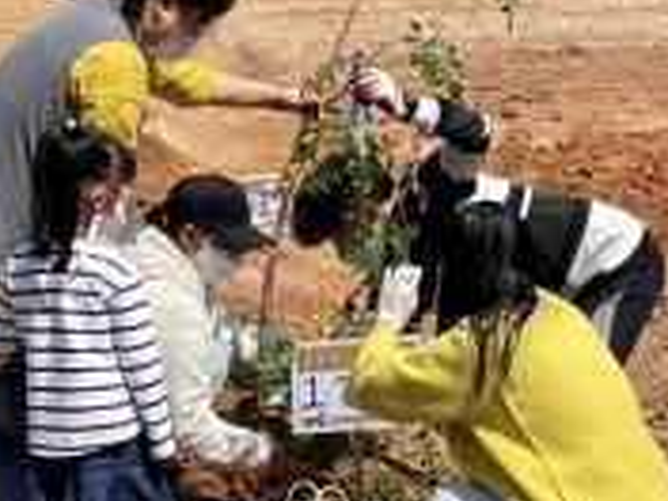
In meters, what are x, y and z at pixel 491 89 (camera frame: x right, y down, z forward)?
(1.04, -1.07, 15.41)

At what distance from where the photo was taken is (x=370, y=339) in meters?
5.48

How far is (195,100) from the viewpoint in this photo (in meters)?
6.23

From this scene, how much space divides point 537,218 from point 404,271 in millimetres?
725

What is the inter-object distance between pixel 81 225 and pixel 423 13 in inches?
605

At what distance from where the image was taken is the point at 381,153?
257 inches

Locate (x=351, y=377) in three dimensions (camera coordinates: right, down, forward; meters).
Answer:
(0.04, 0.30, 5.59)

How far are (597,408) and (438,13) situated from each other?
15.6 meters

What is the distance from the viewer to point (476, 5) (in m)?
6.40

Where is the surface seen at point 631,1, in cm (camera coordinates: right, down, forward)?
(273, -229, 2133)

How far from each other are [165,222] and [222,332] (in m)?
0.45

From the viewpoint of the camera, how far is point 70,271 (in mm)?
5365

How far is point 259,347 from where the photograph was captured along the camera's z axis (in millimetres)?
6861

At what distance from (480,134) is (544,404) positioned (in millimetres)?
853

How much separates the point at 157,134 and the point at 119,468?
7846 millimetres

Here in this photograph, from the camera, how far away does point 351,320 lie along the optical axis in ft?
22.2

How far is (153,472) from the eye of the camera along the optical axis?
5.59 m

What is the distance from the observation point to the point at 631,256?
6.26m
